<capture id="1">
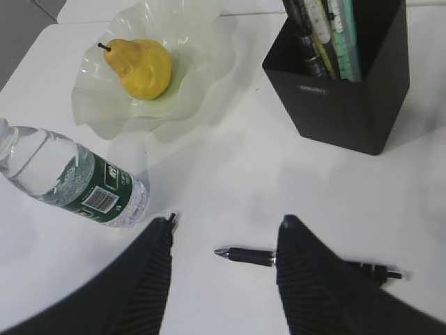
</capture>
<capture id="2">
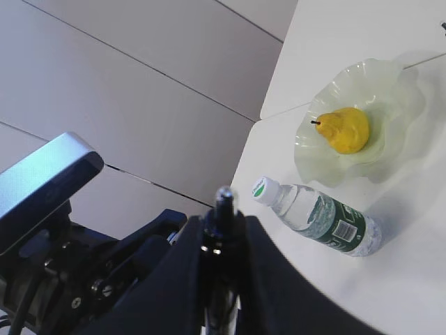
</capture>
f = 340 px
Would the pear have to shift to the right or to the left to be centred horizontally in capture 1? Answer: right
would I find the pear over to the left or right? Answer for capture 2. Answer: right
